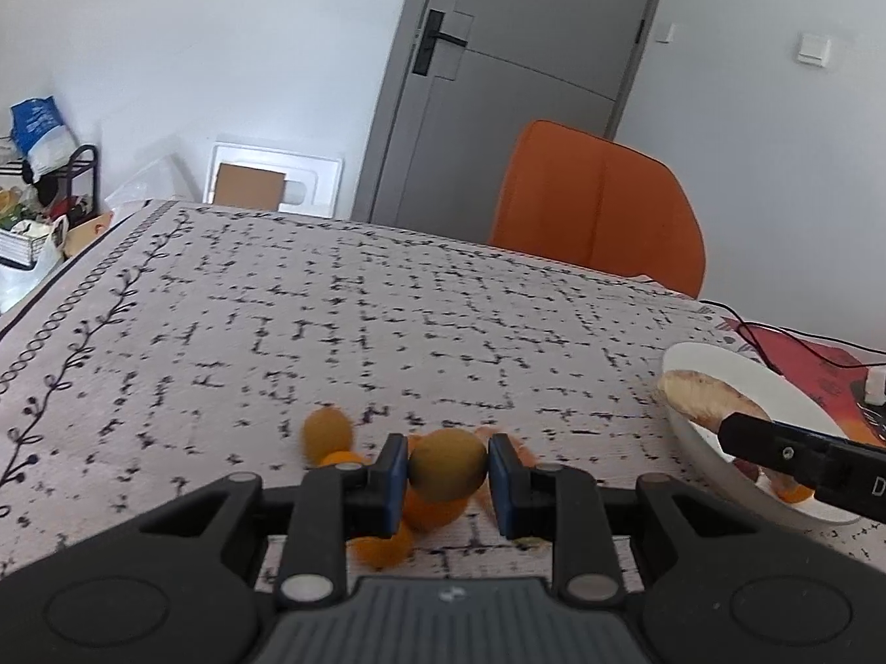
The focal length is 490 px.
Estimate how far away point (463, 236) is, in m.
1.81
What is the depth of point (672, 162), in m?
1.39
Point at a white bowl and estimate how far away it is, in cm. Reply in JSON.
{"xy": [774, 393], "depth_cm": 36.5}
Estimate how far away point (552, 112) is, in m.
1.63
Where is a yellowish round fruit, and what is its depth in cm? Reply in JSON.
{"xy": [449, 461], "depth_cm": 13.5}
